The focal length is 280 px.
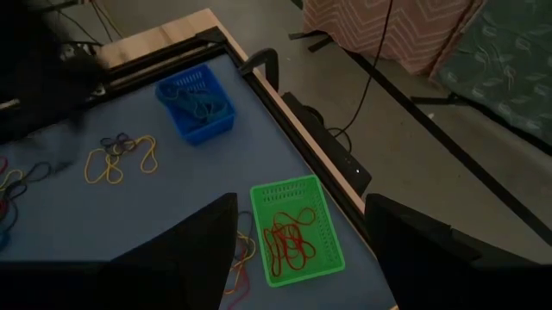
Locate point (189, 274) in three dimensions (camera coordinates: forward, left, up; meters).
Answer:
(0.061, 0.020, -0.026)

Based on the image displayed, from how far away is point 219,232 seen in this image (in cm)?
8.1

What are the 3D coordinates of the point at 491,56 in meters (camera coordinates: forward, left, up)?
(1.382, -1.061, 0.497)

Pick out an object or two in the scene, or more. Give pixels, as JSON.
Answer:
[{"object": "small blue plastic mesh basket", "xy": [197, 103]}]

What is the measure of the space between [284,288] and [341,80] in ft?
5.125

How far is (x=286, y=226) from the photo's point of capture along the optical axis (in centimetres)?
47.4

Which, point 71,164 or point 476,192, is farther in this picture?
point 476,192

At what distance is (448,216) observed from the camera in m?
1.356

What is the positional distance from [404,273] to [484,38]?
172.3 cm

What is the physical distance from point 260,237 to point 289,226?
0.076m

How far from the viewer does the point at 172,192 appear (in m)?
0.507

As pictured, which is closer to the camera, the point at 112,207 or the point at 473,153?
the point at 112,207

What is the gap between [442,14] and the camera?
1.458m

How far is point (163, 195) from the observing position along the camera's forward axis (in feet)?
1.656

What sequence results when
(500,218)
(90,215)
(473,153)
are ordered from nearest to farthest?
(90,215) < (500,218) < (473,153)

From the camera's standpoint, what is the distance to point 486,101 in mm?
1515

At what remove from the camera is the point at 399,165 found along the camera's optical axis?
4.896 feet

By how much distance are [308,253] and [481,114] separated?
67.22 inches
